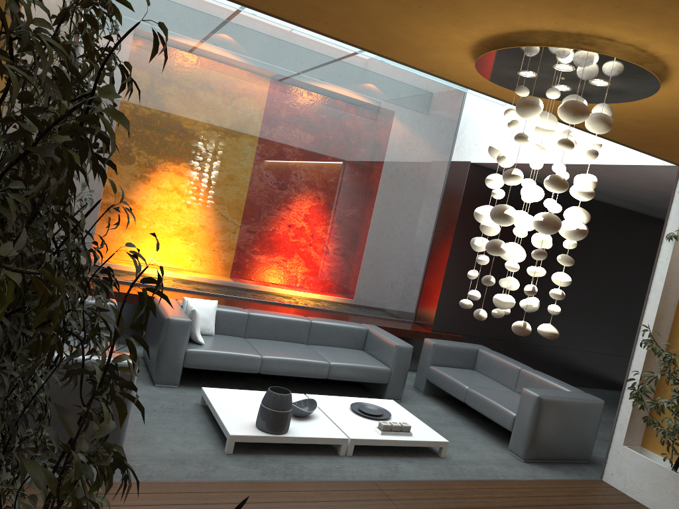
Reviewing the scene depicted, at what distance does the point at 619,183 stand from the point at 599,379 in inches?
163

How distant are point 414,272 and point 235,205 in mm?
2819

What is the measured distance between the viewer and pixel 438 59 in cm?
374

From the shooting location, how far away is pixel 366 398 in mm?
5954

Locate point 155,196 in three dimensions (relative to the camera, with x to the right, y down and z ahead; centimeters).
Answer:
(-215, -68, 686)

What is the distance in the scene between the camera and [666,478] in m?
4.97

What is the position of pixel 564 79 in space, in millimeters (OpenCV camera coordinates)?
(1291, -1002, 3373)

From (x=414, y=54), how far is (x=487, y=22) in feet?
2.79

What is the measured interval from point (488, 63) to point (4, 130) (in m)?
2.69

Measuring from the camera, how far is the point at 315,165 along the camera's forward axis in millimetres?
7633

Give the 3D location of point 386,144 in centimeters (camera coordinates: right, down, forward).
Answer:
(65, -151, 802)

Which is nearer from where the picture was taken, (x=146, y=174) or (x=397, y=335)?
(x=146, y=174)

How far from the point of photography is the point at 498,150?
3541mm

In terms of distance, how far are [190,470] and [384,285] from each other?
477 cm

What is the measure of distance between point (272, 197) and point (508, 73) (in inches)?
173

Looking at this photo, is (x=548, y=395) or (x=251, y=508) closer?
(x=251, y=508)

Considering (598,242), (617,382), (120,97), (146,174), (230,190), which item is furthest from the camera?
(617,382)

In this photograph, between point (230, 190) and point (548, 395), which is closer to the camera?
point (548, 395)

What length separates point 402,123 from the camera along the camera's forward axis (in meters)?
8.07

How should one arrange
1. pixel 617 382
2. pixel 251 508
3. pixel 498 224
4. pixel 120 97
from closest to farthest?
pixel 120 97 < pixel 498 224 < pixel 251 508 < pixel 617 382

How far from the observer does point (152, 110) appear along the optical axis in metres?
6.70

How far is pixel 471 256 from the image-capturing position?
8.31 metres

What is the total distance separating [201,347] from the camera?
5620 millimetres
